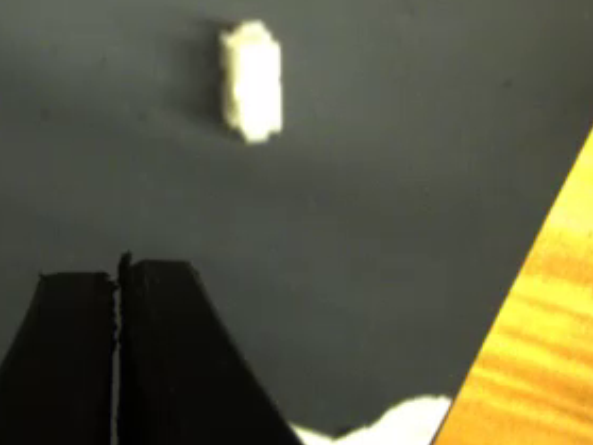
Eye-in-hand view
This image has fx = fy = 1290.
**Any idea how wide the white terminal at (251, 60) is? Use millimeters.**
11 millimeters

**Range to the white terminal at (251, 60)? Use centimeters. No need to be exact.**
27 centimeters

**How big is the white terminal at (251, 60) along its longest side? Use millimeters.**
26 millimeters

